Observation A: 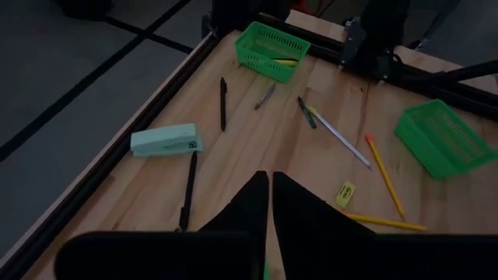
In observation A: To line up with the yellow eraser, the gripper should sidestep right.
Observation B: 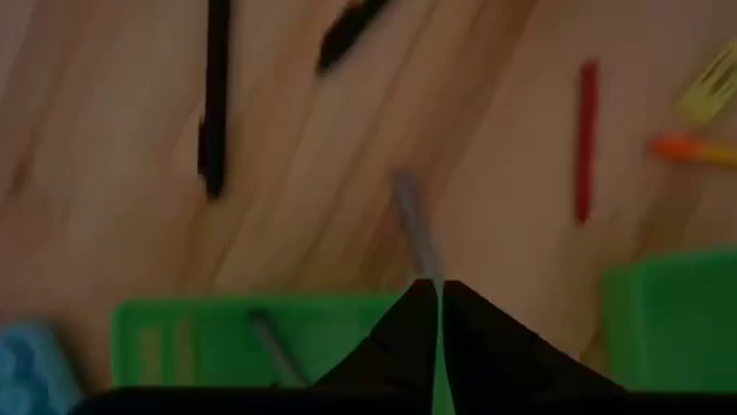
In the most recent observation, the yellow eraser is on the right.
